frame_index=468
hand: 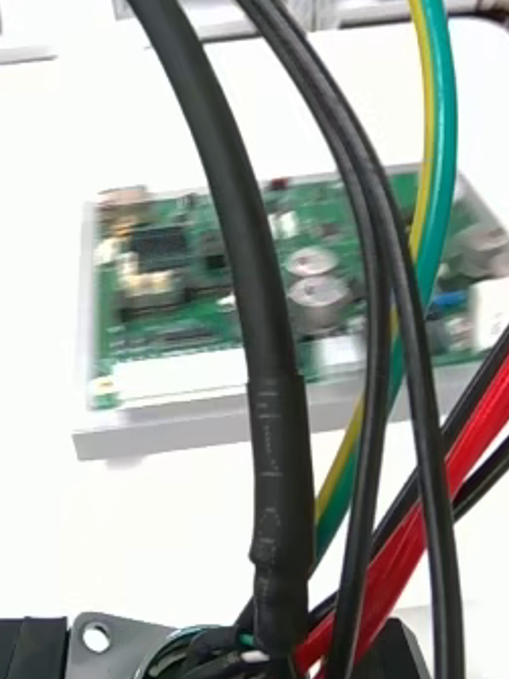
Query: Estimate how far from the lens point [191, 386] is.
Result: 289 mm
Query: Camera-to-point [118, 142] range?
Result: 747 mm
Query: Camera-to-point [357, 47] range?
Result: 942 mm
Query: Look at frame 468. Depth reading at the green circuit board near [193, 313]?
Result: 326 mm
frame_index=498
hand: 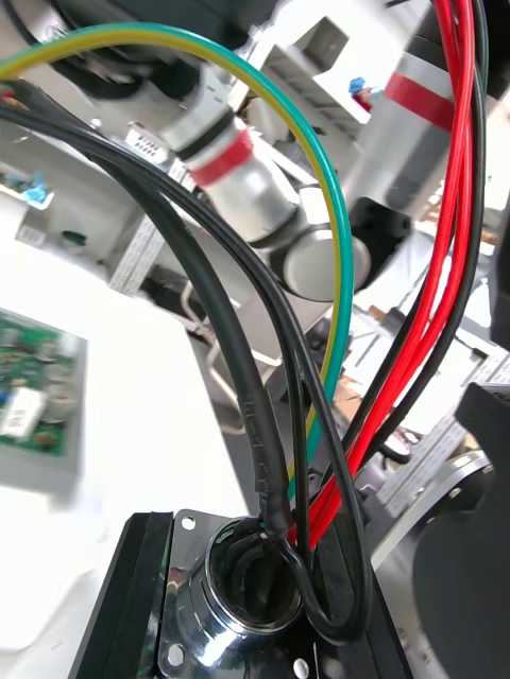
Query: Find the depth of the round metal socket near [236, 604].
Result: 82 mm
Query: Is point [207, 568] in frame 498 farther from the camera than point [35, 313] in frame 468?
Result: no
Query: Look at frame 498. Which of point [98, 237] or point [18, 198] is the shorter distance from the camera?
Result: point [18, 198]
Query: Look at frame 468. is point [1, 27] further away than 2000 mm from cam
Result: yes
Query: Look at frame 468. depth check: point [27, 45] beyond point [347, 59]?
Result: yes
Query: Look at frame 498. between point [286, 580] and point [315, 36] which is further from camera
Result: point [315, 36]
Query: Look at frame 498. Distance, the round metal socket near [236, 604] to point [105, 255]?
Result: 2751 mm
